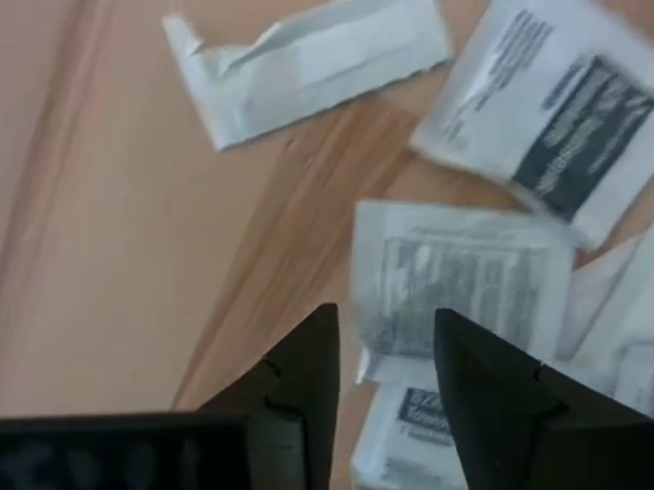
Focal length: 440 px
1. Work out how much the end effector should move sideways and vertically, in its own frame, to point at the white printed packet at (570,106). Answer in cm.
4.2 centimeters right, then 5.1 centimeters up
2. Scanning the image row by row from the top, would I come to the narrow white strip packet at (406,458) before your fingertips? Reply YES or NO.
NO
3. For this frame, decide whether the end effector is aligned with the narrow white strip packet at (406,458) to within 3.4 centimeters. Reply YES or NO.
NO
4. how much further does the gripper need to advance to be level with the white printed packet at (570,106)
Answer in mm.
13 millimeters
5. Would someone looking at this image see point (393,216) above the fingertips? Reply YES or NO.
YES
